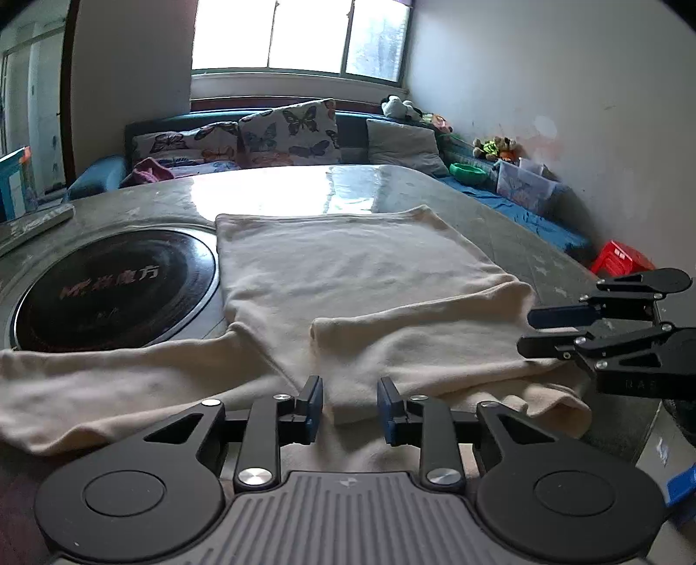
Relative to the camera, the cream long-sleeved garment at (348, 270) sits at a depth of 29.4cm.
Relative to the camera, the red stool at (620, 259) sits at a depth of 108.4cm.
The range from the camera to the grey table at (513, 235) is 46.0cm.
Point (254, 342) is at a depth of 19.1cm.
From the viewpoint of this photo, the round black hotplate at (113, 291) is 24.4cm away.
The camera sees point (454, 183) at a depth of 197.9cm.
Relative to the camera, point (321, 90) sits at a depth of 235.0cm.
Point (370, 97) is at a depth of 259.3cm.
